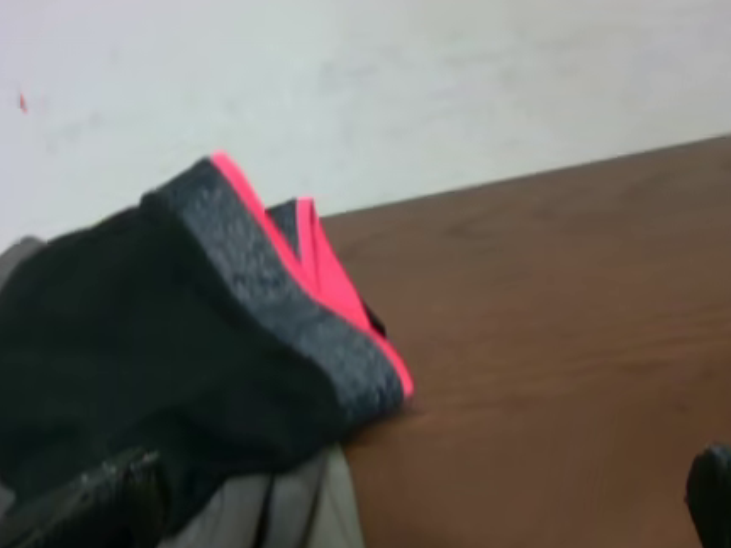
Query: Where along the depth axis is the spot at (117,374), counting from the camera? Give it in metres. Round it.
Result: 0.25 meters.
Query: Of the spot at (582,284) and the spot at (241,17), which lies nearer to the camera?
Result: The spot at (582,284).
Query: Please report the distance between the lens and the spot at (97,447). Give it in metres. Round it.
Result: 0.23 meters.
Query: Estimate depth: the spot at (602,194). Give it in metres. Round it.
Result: 0.57 meters.
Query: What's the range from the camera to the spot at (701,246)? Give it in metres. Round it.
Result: 0.45 meters.
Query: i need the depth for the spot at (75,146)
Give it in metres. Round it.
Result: 0.56 meters.
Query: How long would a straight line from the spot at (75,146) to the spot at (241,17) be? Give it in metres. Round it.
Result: 0.20 meters.
